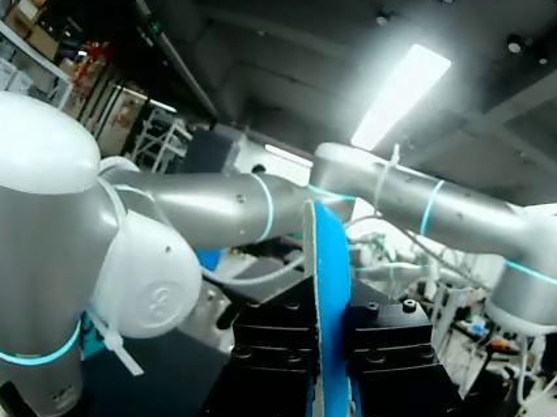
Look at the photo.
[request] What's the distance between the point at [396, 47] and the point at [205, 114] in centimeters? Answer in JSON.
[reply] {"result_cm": 358}
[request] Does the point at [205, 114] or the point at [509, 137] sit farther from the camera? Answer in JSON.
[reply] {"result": "point at [205, 114]"}
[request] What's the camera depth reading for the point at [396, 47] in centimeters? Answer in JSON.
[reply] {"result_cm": 193}
